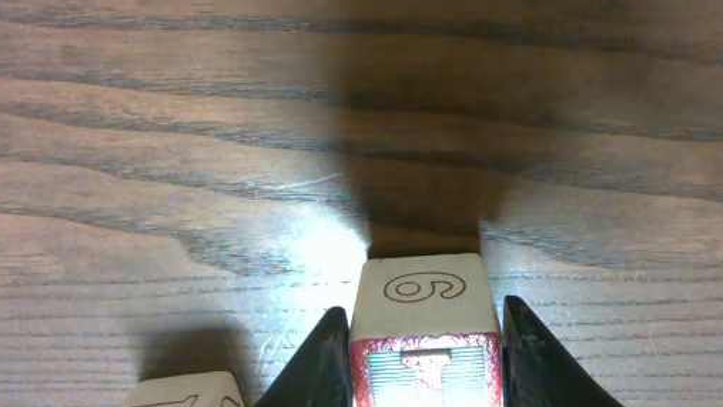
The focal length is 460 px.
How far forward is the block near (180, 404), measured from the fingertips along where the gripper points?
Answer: 0.012 m
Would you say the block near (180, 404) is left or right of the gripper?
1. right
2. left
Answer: 2
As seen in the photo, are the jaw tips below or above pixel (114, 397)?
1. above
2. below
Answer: 1
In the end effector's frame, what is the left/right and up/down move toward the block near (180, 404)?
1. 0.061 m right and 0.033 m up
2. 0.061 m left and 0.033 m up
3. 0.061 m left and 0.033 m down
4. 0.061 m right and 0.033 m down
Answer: 3
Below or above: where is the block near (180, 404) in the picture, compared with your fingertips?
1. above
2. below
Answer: 2
